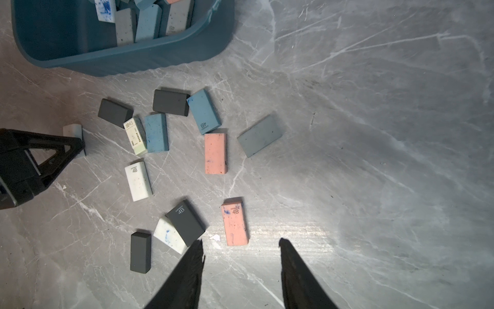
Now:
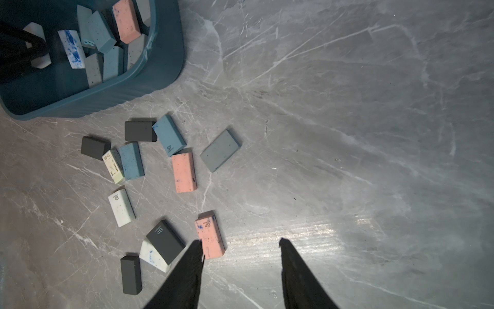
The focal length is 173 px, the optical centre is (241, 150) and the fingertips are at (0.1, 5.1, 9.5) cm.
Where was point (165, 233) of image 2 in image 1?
[186, 213]
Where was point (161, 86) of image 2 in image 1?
[204, 57]
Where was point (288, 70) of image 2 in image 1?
[345, 63]
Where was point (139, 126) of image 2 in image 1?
[172, 97]
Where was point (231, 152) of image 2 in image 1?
[272, 139]
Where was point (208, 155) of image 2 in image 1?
[247, 139]
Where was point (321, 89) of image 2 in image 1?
[378, 89]
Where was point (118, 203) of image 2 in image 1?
[137, 175]
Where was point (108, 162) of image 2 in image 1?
[130, 130]
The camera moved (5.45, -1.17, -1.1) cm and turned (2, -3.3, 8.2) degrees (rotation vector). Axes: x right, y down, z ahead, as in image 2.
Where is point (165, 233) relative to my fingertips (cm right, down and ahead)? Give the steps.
Same point in image 1: (186, 213)
Lens distortion: small
With the camera's turn undone = (186, 213) rotated by (-2, 3.3, -8.2) degrees = (206, 225)
Shift in x = 206 - 165 = 41 px
Pixels from centre = 206 - 241 = -35 px
Depth = (focal length * move right - pixels from centre * move ahead) / shift = (173 * 5.45 - (-35) * (-1.1)) / 41 = (942.85 - 38.5) / 41 = 904.35 / 41 = 22.1 cm
Right of the camera: about -9.7 cm
Down from the camera: about 9.7 cm
Offset = (right, down, depth) - fingertips = (-9.7, 9.7, 22.1) - (0.1, 5.1, 9.5) = (-9.8, 4.6, 12.6) cm
Between the fingers? no
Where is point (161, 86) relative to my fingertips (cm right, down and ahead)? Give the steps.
Same point in image 1: (204, 57)
Lens distortion: small
With the camera's turn undone = (204, 57) rotated by (-2, 3.3, -8.2) degrees = (203, 71)
Shift in x = 203 - 161 = 42 px
Pixels from centre = 203 - 241 = -38 px
Depth = (focal length * move right - pixels from centre * move ahead) / shift = (173 * 5.45 - (-38) * (-1.1)) / 42 = (942.85 - 41.8) / 42 = 901.05 / 42 = 21.5 cm
Right of the camera: about -9.9 cm
Down from the camera: about -7.4 cm
Offset = (right, down, depth) - fingertips = (-9.9, -7.4, 21.5) - (0.1, 5.1, 9.5) = (-10.0, -12.5, 12.0) cm
Between the fingers? no
